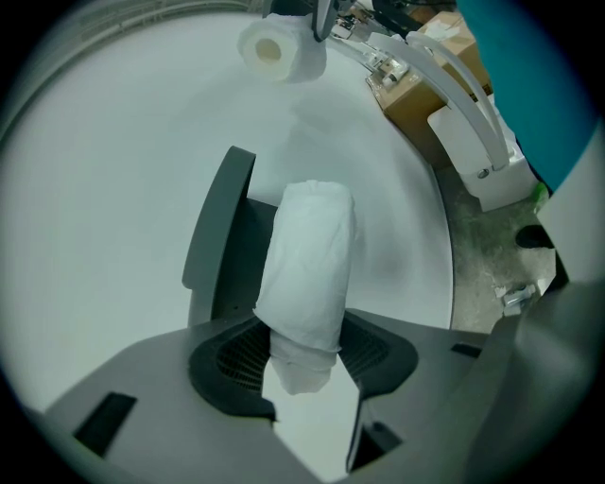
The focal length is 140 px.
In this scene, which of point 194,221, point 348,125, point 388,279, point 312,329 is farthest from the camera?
point 348,125

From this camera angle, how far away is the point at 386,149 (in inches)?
14.19

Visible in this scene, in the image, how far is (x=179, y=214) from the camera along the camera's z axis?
141mm

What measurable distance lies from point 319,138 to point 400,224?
26.2 cm

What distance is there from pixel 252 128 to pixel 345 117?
0.907 ft

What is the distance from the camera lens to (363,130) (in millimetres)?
333

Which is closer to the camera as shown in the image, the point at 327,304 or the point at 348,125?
the point at 327,304

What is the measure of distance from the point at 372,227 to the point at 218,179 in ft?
0.822

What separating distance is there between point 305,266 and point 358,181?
26.0 centimetres

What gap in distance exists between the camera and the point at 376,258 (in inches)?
9.41

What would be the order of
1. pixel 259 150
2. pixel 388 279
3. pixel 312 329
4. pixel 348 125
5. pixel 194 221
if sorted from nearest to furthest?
pixel 312 329
pixel 194 221
pixel 259 150
pixel 388 279
pixel 348 125

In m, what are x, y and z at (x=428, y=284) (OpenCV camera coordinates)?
(0.345, 0.119, 0.308)

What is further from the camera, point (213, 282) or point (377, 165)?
point (377, 165)

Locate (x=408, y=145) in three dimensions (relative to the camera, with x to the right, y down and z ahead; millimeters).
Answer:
(493, -446, 499)

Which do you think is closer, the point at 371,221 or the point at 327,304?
the point at 327,304

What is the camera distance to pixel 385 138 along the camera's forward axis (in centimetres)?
38.6

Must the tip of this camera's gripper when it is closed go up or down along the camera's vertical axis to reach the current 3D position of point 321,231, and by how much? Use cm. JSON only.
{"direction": "up", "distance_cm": 5.9}

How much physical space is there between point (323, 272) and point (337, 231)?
0.026 metres

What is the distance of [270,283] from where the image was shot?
0.263 ft

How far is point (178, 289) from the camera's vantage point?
12.8cm

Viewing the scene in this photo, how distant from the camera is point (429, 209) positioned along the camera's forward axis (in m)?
0.411

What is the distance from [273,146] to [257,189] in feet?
0.294

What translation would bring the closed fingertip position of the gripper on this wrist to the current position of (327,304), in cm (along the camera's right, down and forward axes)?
(0.6, -1.8, -3.6)

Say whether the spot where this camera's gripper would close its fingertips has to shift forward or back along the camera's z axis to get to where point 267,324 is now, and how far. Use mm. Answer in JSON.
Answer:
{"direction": "back", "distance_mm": 37}

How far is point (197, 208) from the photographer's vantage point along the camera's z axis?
15.1cm

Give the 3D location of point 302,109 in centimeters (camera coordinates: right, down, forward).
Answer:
(0.0, -30.1, 25.8)

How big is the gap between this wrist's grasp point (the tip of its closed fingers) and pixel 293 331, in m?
0.042
